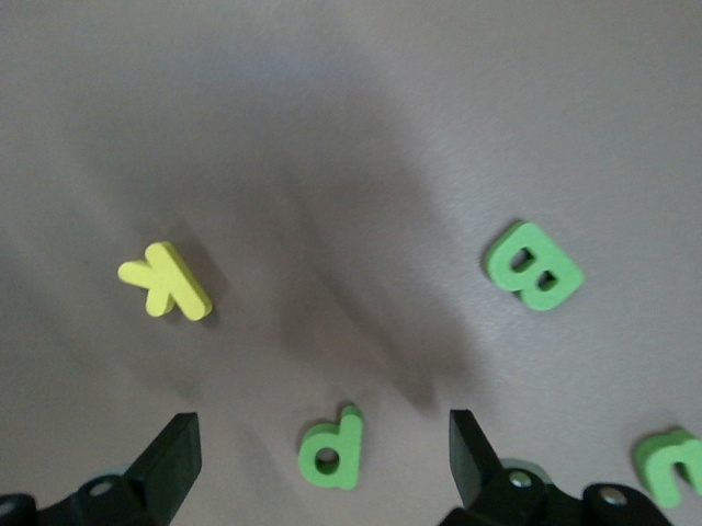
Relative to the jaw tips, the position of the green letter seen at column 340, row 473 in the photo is lower.
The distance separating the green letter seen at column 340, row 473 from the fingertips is 23mm.
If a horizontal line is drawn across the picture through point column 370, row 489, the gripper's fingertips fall above it.
